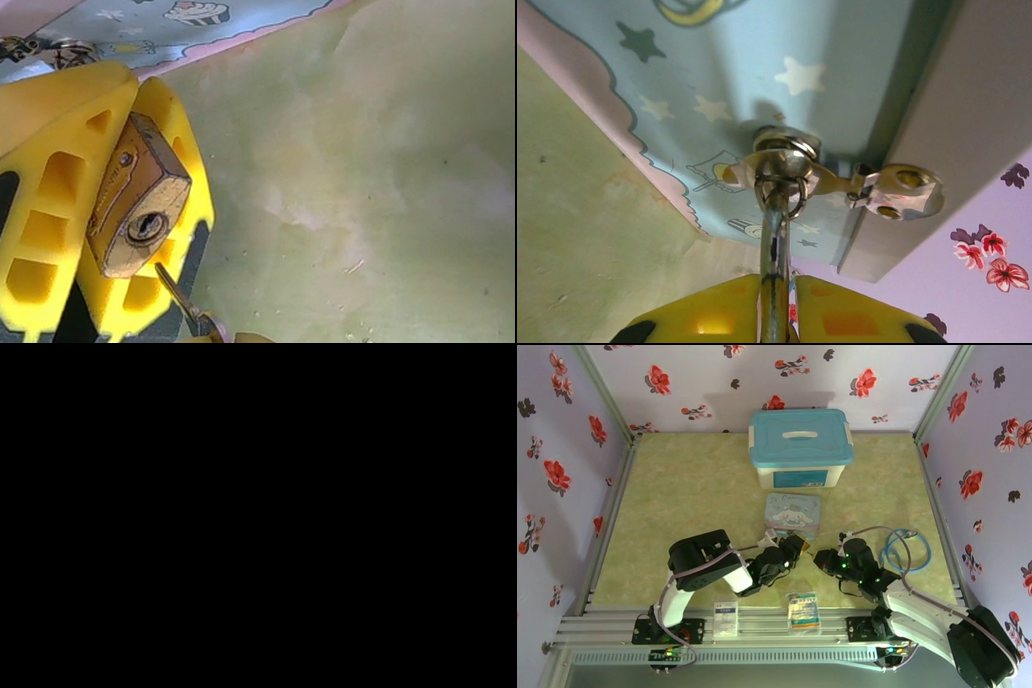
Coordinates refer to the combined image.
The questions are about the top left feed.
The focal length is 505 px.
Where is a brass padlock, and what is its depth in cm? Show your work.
Location: (136, 205)
Edges: (106, 277), (166, 138)
Size in the image = sqrt((166 - 106)^2 + (277 - 138)^2) = 151 px
Actual size ≈ 3.3 cm
Distance = focal length * actual size / size in the image = 505 * 3.3 / 151 = 11.0 cm
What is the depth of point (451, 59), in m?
0.107
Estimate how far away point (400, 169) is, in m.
0.117
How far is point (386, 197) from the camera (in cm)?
12.0
